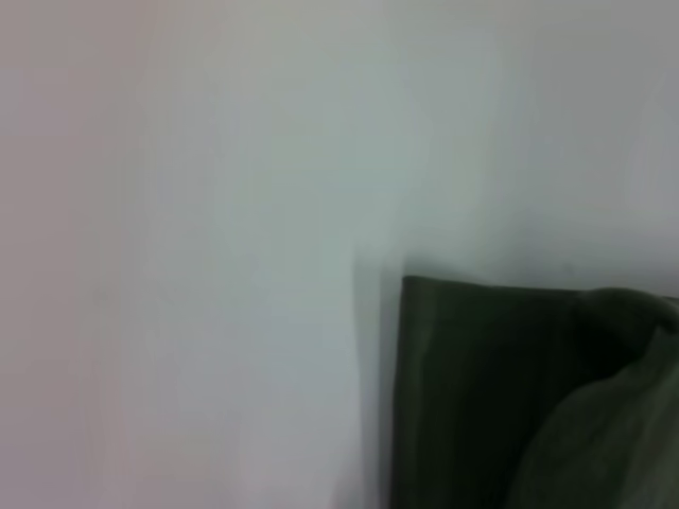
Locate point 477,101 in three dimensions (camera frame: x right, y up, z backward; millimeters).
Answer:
(52, 56, -234)

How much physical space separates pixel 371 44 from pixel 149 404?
0.137 meters

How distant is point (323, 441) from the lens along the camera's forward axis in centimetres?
19.6

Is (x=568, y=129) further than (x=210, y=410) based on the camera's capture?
Yes

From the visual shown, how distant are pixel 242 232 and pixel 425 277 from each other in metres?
0.063

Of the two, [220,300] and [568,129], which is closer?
[220,300]

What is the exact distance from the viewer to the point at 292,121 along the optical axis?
0.206m

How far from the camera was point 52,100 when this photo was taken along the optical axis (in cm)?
18.0

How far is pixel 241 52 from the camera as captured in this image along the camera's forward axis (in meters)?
0.203

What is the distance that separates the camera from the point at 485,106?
235 millimetres

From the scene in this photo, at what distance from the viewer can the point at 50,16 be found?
0.601ft

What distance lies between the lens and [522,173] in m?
0.236

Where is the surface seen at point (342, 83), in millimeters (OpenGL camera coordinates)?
(3, 58, -214)

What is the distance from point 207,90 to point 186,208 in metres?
0.037

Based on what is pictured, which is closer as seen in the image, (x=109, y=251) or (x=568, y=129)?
(x=109, y=251)

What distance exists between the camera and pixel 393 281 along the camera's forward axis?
0.694ft

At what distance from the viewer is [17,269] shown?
0.172 m

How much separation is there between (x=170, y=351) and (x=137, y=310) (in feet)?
0.049

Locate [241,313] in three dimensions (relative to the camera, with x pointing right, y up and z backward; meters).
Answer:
(-0.027, -0.016, -0.192)

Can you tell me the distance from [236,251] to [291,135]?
42 mm

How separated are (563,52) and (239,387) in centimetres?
17.7
